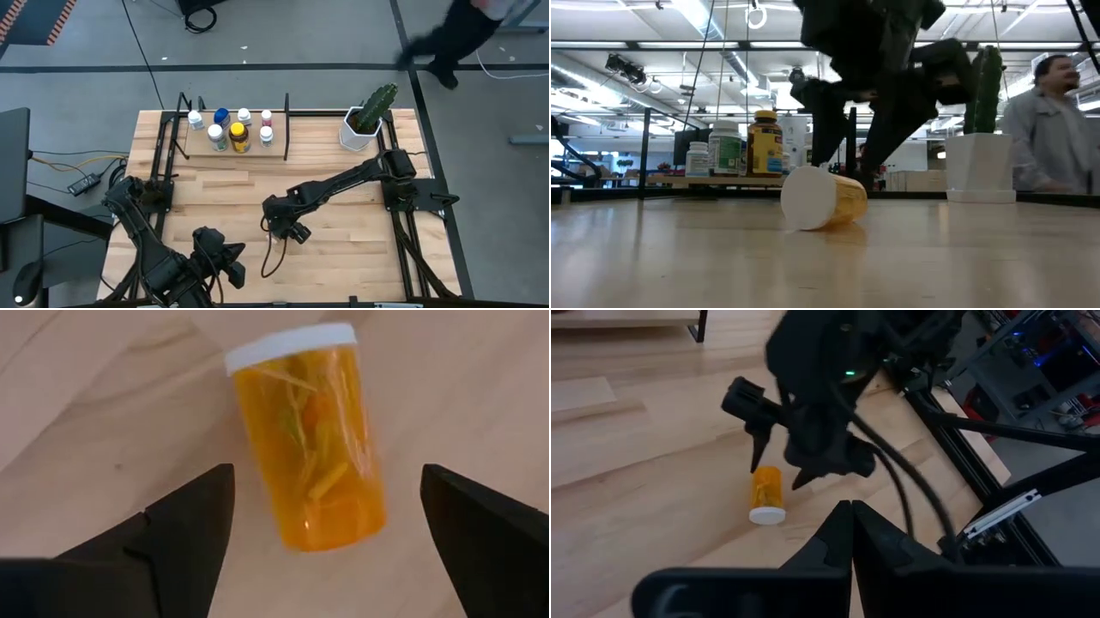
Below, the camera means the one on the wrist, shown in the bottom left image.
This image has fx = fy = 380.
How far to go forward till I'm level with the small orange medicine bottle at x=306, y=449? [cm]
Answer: 0.8cm
